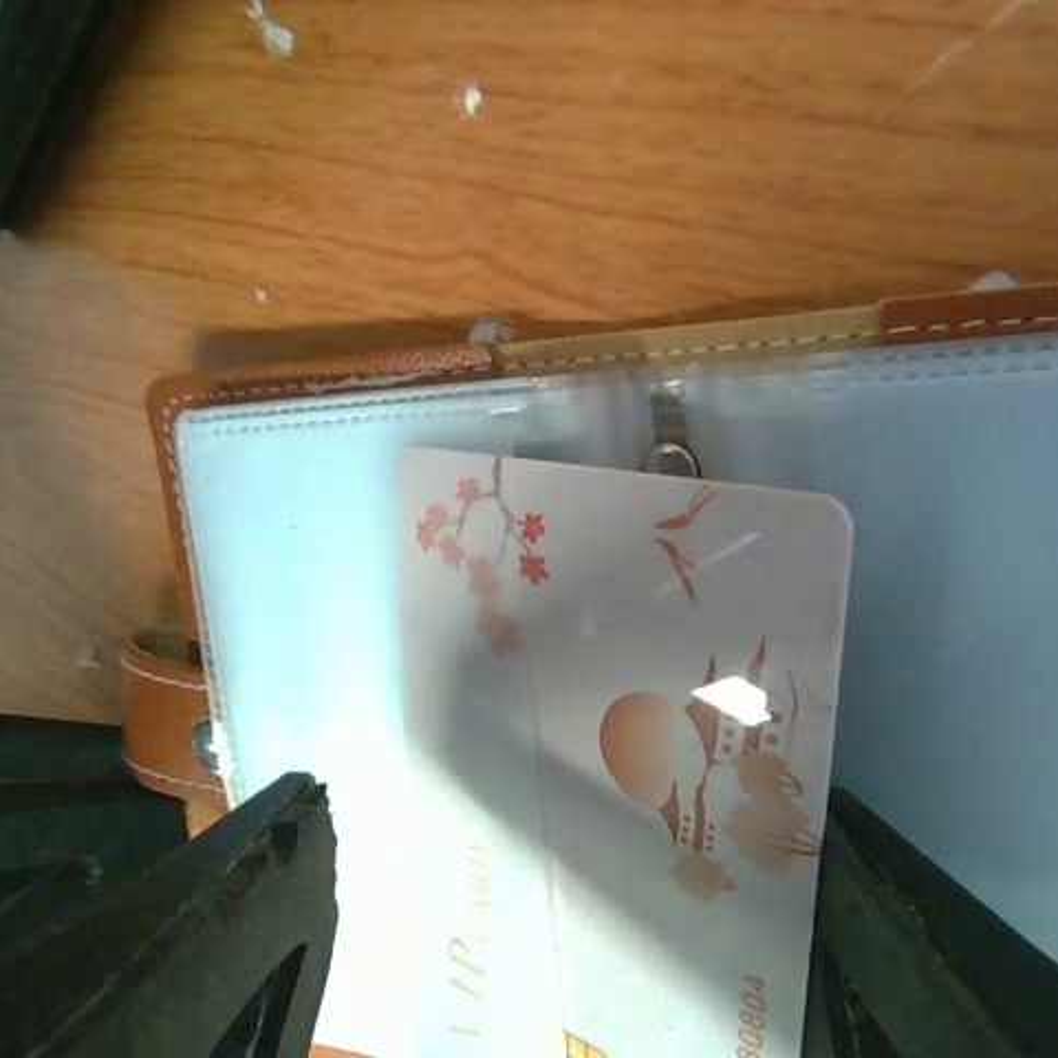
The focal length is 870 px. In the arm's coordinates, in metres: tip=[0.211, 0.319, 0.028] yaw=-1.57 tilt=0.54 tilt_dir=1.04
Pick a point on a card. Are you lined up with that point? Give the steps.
Card: at (622, 638)
Where the gripper would land: (580, 812)
Offset right in the picture ≈ 0.005 m
Offset up in the picture ≈ 0.022 m
Picture right, in the arm's axes = (cos(yaw), sin(yaw)) = (cos(-1.57), sin(-1.57)) = (0.001, -1.000)
Picture up, in the arm's axes = (-sin(yaw), cos(yaw)) = (1.000, 0.001)
Move = offset right * picture right + offset up * picture up = 0.005 * (0.001, -1.000) + 0.022 * (1.000, 0.001) = (0.022, -0.005) m
Goal = tip + move = (0.211, 0.319) + (0.022, -0.005) = (0.233, 0.314) m
Distance to move = sqrt(0.022^2 + (-0.005)^2) = 0.023 m
Lined up (within 0.02 m)? 0.023 >= 0.02, so no
